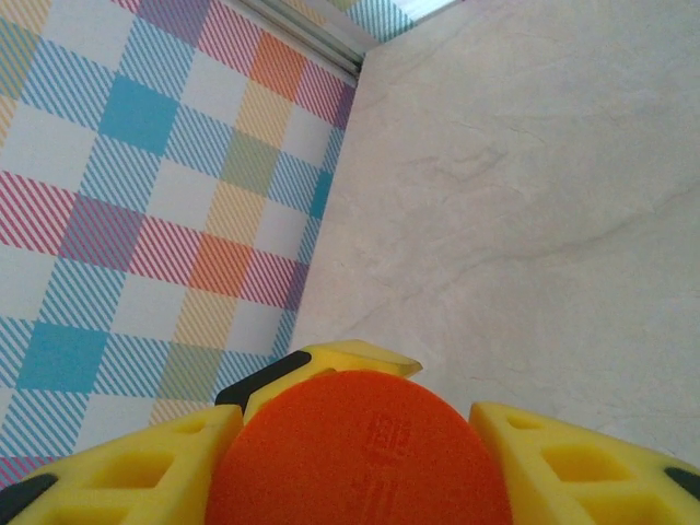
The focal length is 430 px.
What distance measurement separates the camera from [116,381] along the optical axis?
609 mm

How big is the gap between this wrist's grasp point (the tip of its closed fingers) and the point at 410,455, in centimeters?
2.3

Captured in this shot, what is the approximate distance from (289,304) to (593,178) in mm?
527

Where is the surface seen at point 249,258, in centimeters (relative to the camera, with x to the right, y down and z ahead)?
(-15.8, -0.9, 71.8)

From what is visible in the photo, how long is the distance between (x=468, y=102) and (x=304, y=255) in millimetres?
389

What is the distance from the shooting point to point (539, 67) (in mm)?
452

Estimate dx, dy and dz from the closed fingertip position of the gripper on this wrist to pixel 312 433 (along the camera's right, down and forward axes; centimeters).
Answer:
(-0.7, -0.6, -1.8)

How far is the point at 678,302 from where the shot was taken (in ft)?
1.00

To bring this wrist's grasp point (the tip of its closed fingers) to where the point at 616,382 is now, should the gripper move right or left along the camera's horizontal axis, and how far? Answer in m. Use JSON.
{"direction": "right", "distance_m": 0.204}

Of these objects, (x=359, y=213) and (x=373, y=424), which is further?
(x=359, y=213)

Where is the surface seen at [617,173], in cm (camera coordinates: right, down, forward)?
(23.1, -7.7, 36.1)

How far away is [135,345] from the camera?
62.1 cm

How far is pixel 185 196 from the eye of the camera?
650 millimetres

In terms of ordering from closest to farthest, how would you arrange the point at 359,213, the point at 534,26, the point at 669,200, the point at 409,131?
1. the point at 669,200
2. the point at 534,26
3. the point at 409,131
4. the point at 359,213

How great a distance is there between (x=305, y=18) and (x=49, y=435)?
0.73m

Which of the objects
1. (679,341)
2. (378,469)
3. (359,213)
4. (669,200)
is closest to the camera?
(378,469)

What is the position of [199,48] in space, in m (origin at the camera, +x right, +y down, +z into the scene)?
(-0.220, -0.327, 0.647)

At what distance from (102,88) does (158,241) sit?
0.715 feet

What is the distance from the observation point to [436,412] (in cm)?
7.7

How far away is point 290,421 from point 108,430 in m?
0.66

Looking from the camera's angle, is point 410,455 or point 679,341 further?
point 679,341

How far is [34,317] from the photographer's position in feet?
1.79

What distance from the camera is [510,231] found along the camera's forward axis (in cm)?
42.9

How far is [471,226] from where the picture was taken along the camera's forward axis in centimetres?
46.8

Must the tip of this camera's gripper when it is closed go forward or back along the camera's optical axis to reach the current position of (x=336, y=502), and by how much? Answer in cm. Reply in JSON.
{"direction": "back", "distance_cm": 2.6}

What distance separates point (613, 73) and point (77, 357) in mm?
703
